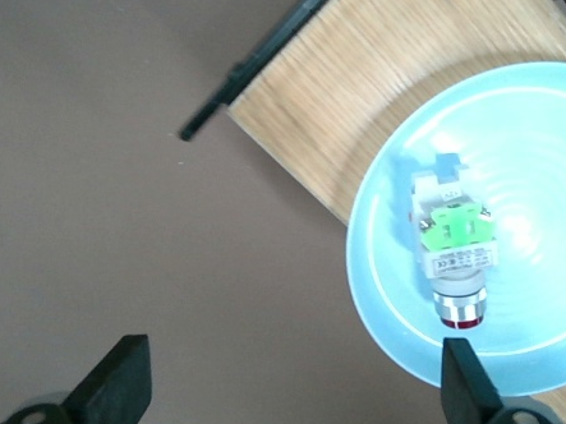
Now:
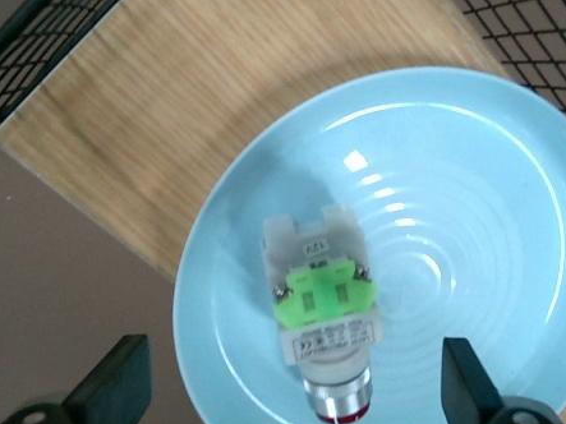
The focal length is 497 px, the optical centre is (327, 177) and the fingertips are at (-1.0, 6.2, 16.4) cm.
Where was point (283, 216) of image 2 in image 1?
[427, 170]
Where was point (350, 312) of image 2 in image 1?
[476, 242]
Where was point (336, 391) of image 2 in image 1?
[459, 301]
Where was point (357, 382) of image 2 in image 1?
[475, 297]
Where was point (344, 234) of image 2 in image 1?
[472, 185]
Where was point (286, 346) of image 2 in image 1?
[428, 264]
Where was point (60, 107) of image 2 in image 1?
[273, 91]
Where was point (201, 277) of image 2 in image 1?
[365, 218]
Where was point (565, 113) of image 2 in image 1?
out of view
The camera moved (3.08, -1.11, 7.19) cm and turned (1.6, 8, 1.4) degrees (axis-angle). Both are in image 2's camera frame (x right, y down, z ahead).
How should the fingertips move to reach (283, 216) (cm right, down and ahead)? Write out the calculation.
Match in image 1: (427, 170)
Lens distortion: small
With the camera's turn undone = (427, 170) rotated by (-1.6, -8, -1.4) degrees = (356, 182)
Disparity in x = 356 - 283 = 73 px
Pixels from centre = 356 - 327 = 29 px
Depth = (focal length × move right - pixels from centre × move ahead) / disparity = (497 × 3.08 - 29 × 7.19) / 73 = (1530.76 - 208.51) / 73 = 1322.25 / 73 = 18.1 cm
Right of the camera = (x - centre x) × depth / focal length = (283 - 327) × 18.1 / 497 = -1.6 cm
Down from the camera = (y - centre y) × depth / focal length = (216 - 177) × 18.1 / 497 = 1.4 cm
Offset = (right, down, depth) - fingertips = (-1.6, 1.4, 18.1) - (-1.0, 6.2, 16.4) = (-0.6, -4.8, 1.7) cm
Would closing now pinch that exact spot? no
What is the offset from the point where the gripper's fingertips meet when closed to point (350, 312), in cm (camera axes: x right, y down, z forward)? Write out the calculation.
Match in image 1: (476, 242)
Lens distortion: small
With the camera's turn undone = (476, 242) rotated by (-1.6, -8, -1.4) degrees = (405, 251)
Disparity in y = 251 - 312 = -61 px
Pixels from centre = 251 - 177 = 74 px
Depth = (focal length × move down - pixels from centre × move ahead) / disparity = (497 × (-1.11) - 74 × 7.19) / (-61) = (-551.67 - 532.06) / (-61) = -1083.73 / (-61) = 17.8 cm
Right of the camera = (x - centre x) × depth / focal length = (350 - 327) × 17.8 / 497 = 0.8 cm
Down from the camera = (y - centre y) × depth / focal length = (312 - 177) × 17.8 / 497 = 4.8 cm
Offset = (right, down, depth) - fingertips = (0.8, 4.8, 17.8) - (-1.0, 6.2, 16.4) = (1.8, -1.4, 1.4) cm
Would closing now pinch that exact spot? maybe
